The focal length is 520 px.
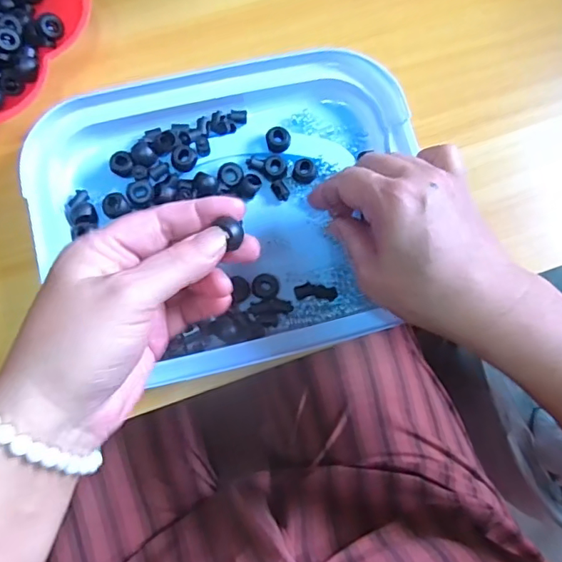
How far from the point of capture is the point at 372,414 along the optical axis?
1.338 ft

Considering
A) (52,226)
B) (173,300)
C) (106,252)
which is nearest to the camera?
(106,252)

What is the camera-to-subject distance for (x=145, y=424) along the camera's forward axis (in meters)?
0.42

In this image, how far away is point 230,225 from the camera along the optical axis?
26.1cm

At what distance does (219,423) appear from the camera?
64.8 cm

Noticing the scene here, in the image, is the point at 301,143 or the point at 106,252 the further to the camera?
the point at 301,143

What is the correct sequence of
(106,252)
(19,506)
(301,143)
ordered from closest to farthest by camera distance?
1. (19,506)
2. (106,252)
3. (301,143)

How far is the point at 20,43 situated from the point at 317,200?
0.792 feet

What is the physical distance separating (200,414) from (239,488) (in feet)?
0.83

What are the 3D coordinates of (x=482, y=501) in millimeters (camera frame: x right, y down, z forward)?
(151, 166, 388)

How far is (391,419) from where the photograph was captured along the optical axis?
0.41 metres

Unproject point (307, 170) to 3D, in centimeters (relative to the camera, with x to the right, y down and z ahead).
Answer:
(1.8, -7.7, 36.2)

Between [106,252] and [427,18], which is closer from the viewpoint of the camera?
[106,252]

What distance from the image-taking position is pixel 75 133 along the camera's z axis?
35.4 centimetres

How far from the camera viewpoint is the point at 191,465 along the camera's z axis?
17.64 inches

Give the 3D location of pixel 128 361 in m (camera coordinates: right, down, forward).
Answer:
(-0.067, 0.035, 0.228)

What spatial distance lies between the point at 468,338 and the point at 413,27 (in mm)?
285

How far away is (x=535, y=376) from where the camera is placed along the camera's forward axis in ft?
0.85

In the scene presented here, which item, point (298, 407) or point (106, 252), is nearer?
point (106, 252)

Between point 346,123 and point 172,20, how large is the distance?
0.542 feet

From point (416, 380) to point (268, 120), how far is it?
0.24 m

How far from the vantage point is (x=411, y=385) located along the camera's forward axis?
1.391ft

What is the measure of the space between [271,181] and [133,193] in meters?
0.10
